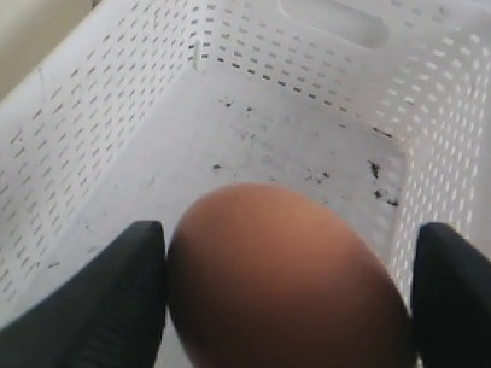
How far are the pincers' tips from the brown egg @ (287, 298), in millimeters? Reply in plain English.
The brown egg @ (287, 298) lies roughly 17 mm from the fingertips.

